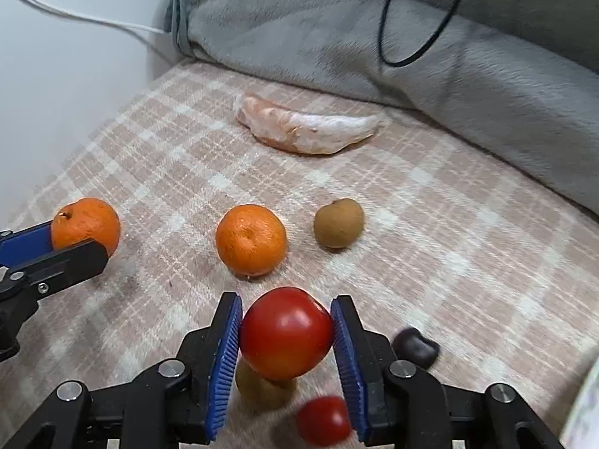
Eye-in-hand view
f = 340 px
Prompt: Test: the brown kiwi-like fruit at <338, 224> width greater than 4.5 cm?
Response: No.

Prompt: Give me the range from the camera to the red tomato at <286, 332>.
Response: 10.0 cm.

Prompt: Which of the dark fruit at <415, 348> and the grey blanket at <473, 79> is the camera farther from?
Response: The grey blanket.

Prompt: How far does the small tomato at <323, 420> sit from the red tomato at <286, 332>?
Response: 5.3 cm.

